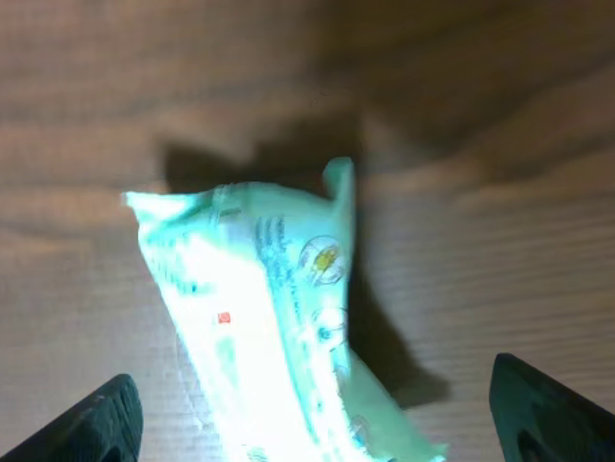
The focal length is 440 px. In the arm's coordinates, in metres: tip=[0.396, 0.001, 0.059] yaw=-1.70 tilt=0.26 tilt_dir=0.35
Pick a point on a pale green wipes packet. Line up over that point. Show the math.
Pale green wipes packet: at (247, 243)
Where the gripper would land: (317, 335)
Error right in the picture ≈ -0.019 m
Error up in the picture ≈ 0.028 m
Picture right, in the arm's axes = (cos(yaw), sin(yaw)) = (cos(-1.70), sin(-1.70)) = (-0.129, -0.992)
Picture up, in the arm's axes = (-sin(yaw), cos(yaw)) = (0.992, -0.129)
Move = error right × picture right + error up × picture up = -0.019 × (-0.129, -0.992) + 0.028 × (0.992, -0.129) = (0.030, 0.015) m
New position = tip + move = (0.396, 0.001) + (0.030, 0.015) = (0.426, 0.016) m
Length of the move = √(0.030² + 0.015²) = 0.034 m
Already lined up (within 0.02 m)? 0.034 ≥ 0.02, so no
